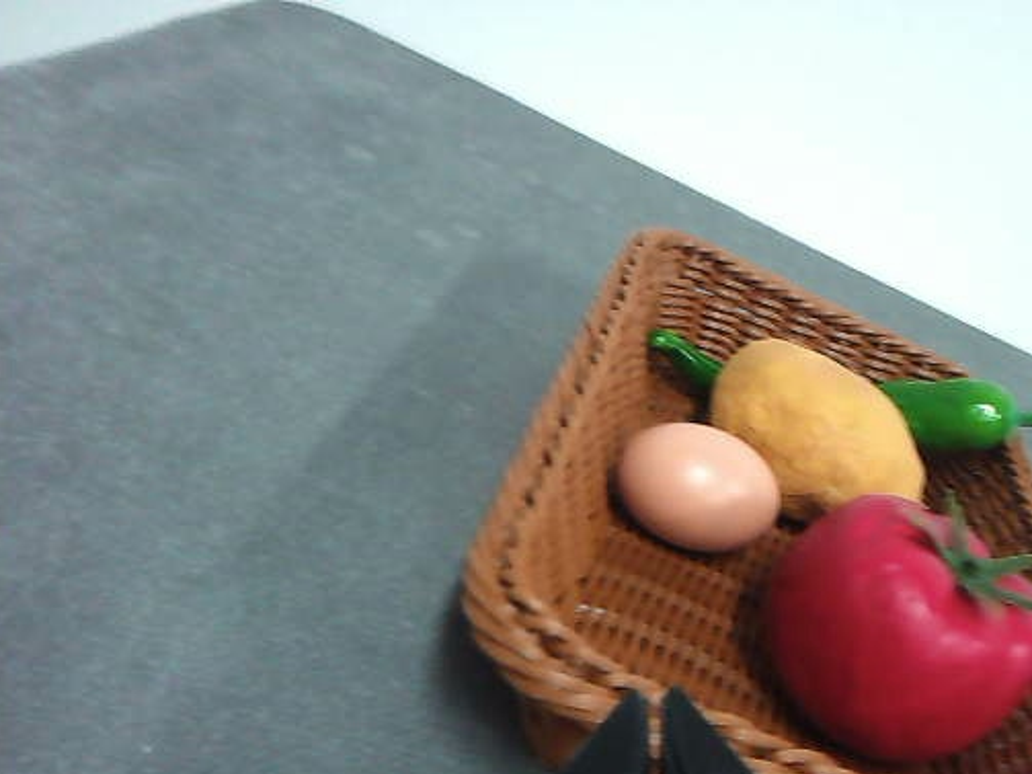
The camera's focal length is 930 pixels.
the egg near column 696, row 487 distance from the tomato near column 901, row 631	87 mm.
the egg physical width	60 mm.
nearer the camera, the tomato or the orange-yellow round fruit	The tomato.
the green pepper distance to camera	398 mm.
